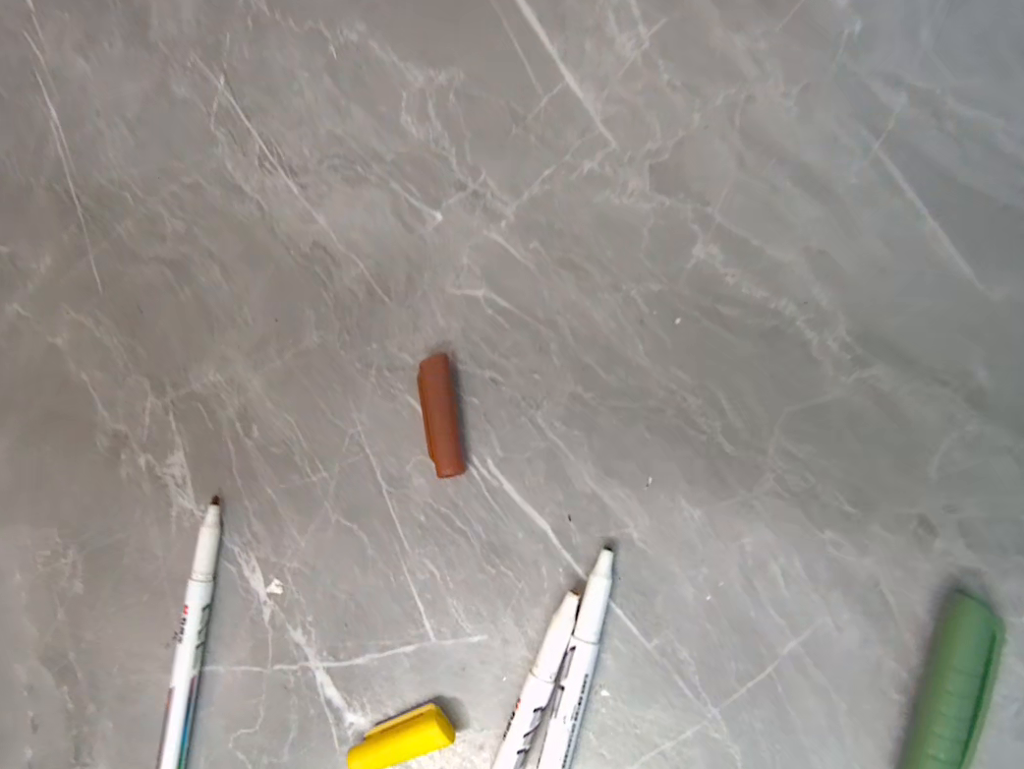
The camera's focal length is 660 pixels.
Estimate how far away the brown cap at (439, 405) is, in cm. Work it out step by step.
Physical span: about 4.2 cm
Endpoints: (432, 355), (449, 477)
Span in pixels = sqrt((449 - 432)^2 + (477 - 355)^2) = 123 px
Distance = focal length * physical span / span in pixels = 660 * 4.2 / 123 = 22.5 cm
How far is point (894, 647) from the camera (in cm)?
20.2
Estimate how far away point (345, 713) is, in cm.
25.5
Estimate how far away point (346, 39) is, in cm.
27.5
